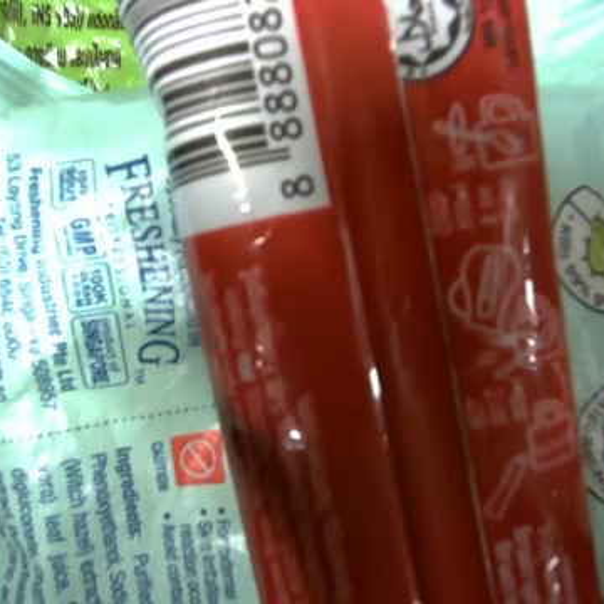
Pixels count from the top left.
<question>Using the camera on my hand, how far up or down is the white barcode label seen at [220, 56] from where I point?</question>
<answer>In the eye-in-hand camera, the up/down gap between the gripper's aim and the white barcode label is 7.1cm up.</answer>
<question>Left or right: which way must the jaws travel to line up with the packet seen at [108, 500]?</question>
<answer>Compared with the jaws, the packet seen at [108, 500] is off to the left.</answer>
<question>What lateral offset do the fingertips have to make up to be aligned with the white barcode label?</question>
<answer>The off-center distance of the white barcode label from the gripper centerline is 0.5cm to the left.</answer>
